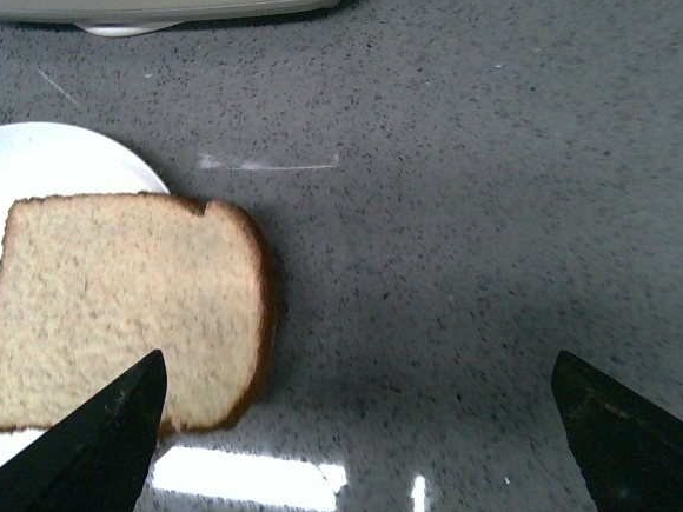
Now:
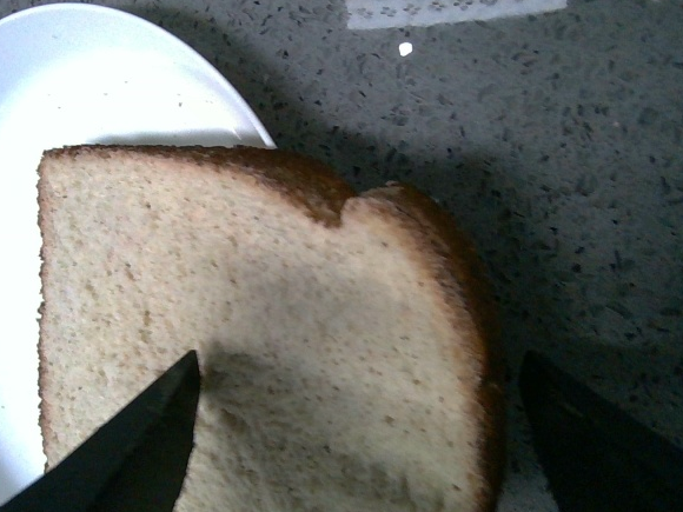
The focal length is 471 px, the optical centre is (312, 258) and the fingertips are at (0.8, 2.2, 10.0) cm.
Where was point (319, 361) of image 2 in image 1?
[192, 278]
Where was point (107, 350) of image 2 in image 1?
[50, 313]
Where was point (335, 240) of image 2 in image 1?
[201, 222]
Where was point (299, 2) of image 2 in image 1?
[181, 136]
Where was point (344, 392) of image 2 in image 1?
[204, 290]
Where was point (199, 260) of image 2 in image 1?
[127, 245]
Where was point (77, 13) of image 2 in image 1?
[51, 128]
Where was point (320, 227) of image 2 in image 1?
[195, 216]
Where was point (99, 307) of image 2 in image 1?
[47, 288]
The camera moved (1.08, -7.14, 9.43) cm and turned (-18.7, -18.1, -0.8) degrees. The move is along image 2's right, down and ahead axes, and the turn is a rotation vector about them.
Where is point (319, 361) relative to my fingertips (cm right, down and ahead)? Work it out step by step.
Same point in image 1: (192, 278)
Lens distortion: small
Corrected for the turn = (192, 278) rotated by (18.7, 18.1, 0.8) degrees = (344, 120)
Disparity in y = 120 - 361 = -241 px
Pixels from centre = 120 - 258 = -138 px
Depth = (focal length * move down - pixels from centre * move ahead) / disparity = (471 * (-7.14) - (-138) * 9.43) / (-241) = (-3362.94 - (-1301.34)) / (-241) = -2061.6 / (-241) = 8.6 cm
Right of the camera = (x - centre x) * depth / focal length = (319 - 312) * 8.6 / 471 = 0.1 cm
Down from the camera = (y - centre y) * depth / focal length = (361 - 258) * 8.6 / 471 = 1.9 cm
Offset = (right, down, depth) - fingertips = (0.1, 1.9, 8.6) - (0.8, 2.2, 10.0) = (-0.7, -0.3, -1.4) cm
Between the fingers? maybe
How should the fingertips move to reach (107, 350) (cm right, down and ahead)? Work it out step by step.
Same point in image 1: (50, 313)
Lens distortion: small
Corrected for the turn = (50, 313) rotated by (18.7, 18.1, 0.8) degrees = (219, 156)
Disparity in y = 156 - 350 = -194 px
Pixels from centre = 156 - 258 = -102 px
Depth = (focal length * move down - pixels from centre * move ahead) / disparity = (471 * (-7.14) - (-102) * 9.43) / (-194) = (-3362.94 - (-961.86)) / (-194) = -2401.08 / (-194) = 12.4 cm
Right of the camera = (x - centre x) * depth / focal length = (107 - 312) * 12.4 / 471 = -5.4 cm
Down from the camera = (y - centre y) * depth / focal length = (350 - 258) * 12.4 / 471 = 2.4 cm
Offset = (right, down, depth) - fingertips = (-5.4, 2.4, 12.4) - (0.8, 2.2, 10.0) = (-6.2, 0.2, 2.4) cm
Between the fingers? no
